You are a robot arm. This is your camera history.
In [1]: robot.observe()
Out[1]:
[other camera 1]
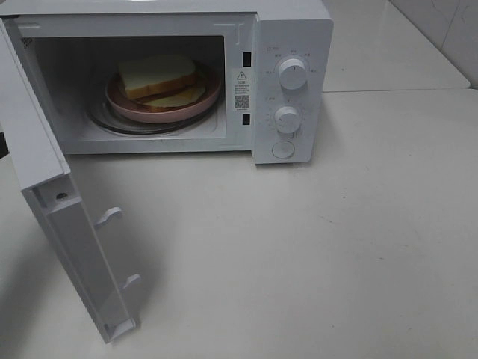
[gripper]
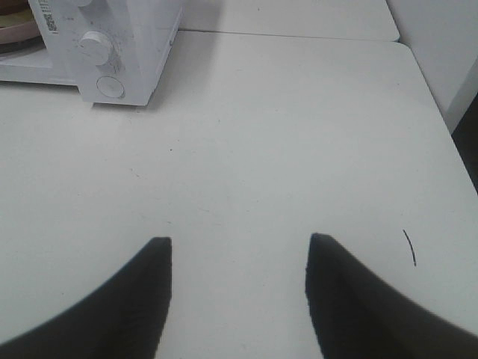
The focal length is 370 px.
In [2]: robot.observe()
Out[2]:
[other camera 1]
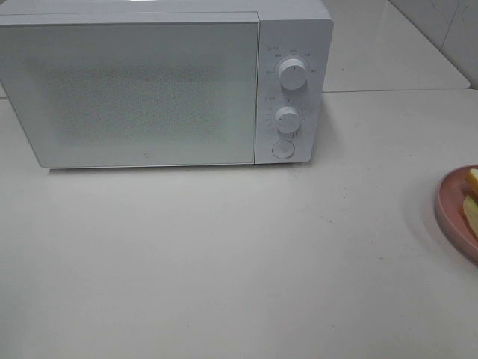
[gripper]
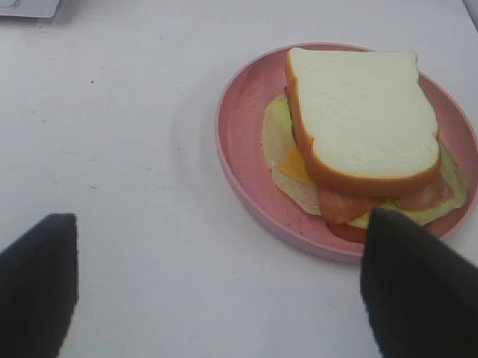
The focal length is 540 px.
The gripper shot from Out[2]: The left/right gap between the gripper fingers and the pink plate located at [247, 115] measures 2.9 cm right.
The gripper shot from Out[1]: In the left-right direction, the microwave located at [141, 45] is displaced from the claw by 11.5 cm left.
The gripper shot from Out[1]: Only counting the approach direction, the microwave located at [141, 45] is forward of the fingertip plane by 39.8 cm.
